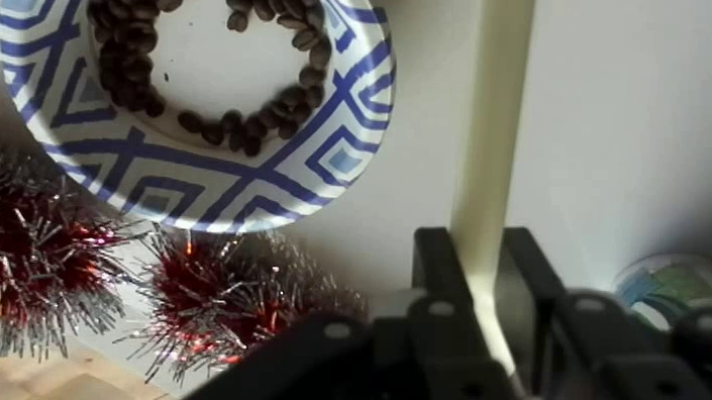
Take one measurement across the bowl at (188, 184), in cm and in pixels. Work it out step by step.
Physical size ~ 14.5 cm
Edges: (2, 0), (392, 103)
Apparent size = sqrt((392 - 2)**2 + (103 - 0)**2) = 403 px
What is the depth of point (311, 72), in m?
0.31
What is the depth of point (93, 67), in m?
0.31
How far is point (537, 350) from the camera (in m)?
0.14
